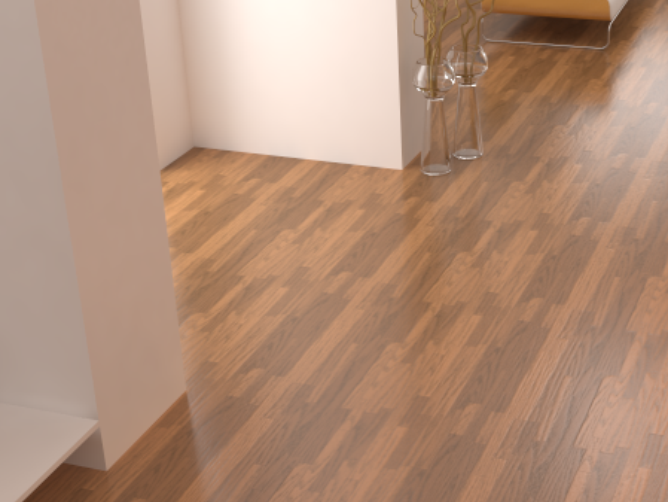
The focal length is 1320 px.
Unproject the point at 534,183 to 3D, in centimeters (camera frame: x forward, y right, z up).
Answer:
(609, 94, 31)

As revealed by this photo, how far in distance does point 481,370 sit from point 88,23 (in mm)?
1788

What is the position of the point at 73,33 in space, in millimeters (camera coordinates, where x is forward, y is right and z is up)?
(3746, -715, 602)

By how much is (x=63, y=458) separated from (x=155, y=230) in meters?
0.78

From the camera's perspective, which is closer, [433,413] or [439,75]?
[433,413]

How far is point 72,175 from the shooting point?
3.83m

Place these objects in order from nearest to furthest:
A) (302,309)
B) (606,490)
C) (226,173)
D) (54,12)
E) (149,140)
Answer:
(54,12)
(606,490)
(149,140)
(302,309)
(226,173)

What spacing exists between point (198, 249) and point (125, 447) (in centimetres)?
149

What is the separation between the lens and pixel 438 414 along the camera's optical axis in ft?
14.3

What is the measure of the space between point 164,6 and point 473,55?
1.48 m

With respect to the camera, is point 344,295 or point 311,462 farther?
point 344,295

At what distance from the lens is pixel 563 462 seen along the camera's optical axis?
13.3ft

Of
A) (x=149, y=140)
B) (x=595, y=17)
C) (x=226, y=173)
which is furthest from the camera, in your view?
(x=595, y=17)

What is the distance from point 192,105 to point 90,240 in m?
2.79

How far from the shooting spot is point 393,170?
6.33 metres

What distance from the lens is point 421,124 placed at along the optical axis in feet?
21.4

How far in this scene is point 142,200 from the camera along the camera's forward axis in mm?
4189

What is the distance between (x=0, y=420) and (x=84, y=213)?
28.9 inches

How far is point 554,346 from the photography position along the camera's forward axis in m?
4.72

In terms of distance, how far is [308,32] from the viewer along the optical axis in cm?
623

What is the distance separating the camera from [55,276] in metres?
3.94

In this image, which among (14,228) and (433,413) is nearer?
(14,228)

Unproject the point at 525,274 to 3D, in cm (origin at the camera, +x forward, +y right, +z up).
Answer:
(525, 77, -10)
